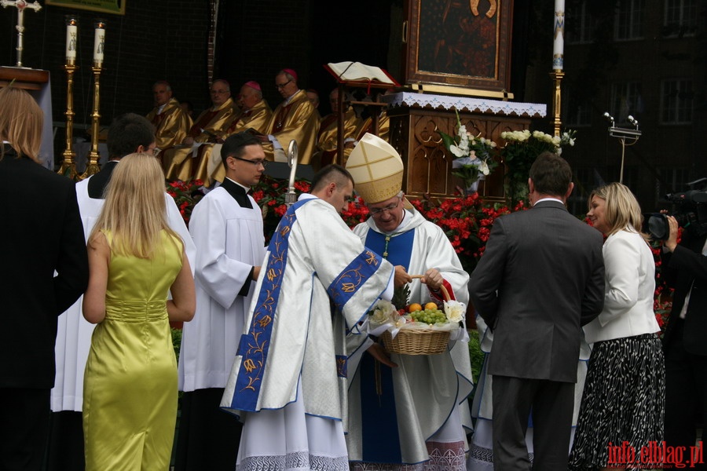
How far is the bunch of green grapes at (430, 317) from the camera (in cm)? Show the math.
Opposite edges: (411, 317), (446, 316)
Actual size ≈ 16.9 cm
Size in pixels = sqrt((446 - 411)^2 + (317 - 316)^2) = 35 px
Focal length ≈ 1020 px
Depth = focal length * actual size / size in pixels = 1020 * 16.9 / 35 = 492.5 cm
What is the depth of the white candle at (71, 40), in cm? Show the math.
Opposite edges: (71, 22), (69, 61)
Actual size ≈ 32.8 cm
Size in pixels = sqrt((71 - 69)^2 + (61 - 22)^2) = 39 px
Depth = focal length * actual size / size in pixels = 1020 * 32.8 / 39 = 857.8 cm
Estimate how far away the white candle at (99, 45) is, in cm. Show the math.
Opposite edges: (100, 27), (98, 64)
Actual size ≈ 31.6 cm
Size in pixels = sqrt((100 - 98)^2 + (64 - 27)^2) = 37 px
Depth = focal length * actual size / size in pixels = 1020 * 31.6 / 37 = 871.1 cm
